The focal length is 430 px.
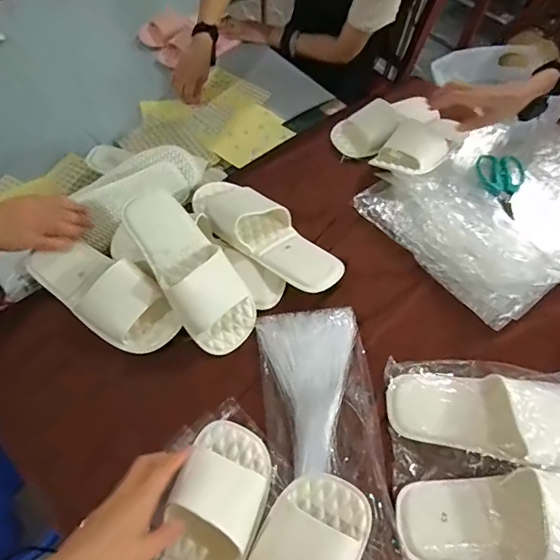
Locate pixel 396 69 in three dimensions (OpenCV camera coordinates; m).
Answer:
(0.391, -0.709, 1.466)

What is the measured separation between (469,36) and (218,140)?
83.8cm

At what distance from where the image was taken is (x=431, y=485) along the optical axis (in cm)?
52.2

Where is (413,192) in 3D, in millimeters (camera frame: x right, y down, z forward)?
(223, -146, 726)

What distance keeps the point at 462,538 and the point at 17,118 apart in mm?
1427

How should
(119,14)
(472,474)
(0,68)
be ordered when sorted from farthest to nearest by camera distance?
(119,14) > (0,68) > (472,474)

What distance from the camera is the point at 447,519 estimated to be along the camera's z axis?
502 millimetres

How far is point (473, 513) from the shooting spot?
1.647ft

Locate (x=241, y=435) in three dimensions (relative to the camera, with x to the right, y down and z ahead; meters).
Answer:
(-0.047, 0.190, 0.530)

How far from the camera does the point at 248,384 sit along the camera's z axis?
0.58 metres

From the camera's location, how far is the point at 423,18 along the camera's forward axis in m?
1.29

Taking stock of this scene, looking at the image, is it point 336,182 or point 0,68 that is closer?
point 336,182

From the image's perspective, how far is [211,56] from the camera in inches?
39.82

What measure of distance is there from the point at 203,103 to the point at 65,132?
632 millimetres

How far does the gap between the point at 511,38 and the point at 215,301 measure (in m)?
1.19

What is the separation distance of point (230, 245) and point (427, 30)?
107.8cm

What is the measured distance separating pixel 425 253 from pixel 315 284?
188mm

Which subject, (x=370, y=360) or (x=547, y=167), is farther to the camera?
(x=547, y=167)

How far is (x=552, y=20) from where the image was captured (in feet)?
3.71

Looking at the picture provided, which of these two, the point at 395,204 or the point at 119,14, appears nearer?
the point at 395,204

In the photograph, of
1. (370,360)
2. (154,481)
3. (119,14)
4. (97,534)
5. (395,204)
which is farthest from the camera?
(119,14)

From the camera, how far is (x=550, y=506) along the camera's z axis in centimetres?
47.3

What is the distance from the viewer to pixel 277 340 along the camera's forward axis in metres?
0.60
